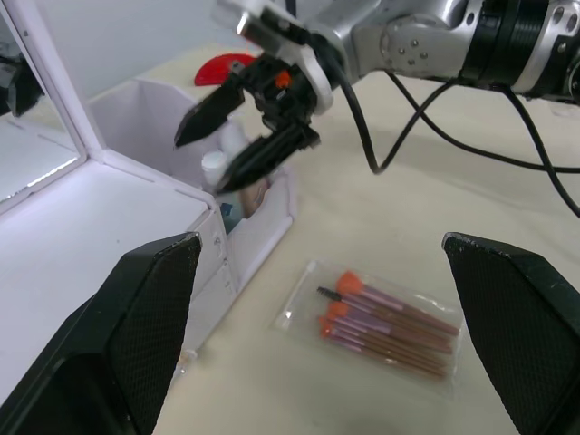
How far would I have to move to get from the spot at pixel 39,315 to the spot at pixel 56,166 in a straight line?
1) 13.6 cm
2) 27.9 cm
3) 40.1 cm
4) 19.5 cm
1
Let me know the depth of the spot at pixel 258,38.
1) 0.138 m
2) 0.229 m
2
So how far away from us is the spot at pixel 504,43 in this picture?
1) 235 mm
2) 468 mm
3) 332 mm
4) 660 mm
1
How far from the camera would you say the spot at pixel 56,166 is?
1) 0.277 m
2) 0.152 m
1
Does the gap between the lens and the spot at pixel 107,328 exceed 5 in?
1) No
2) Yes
1
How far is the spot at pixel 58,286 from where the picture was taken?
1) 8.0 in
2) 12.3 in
1
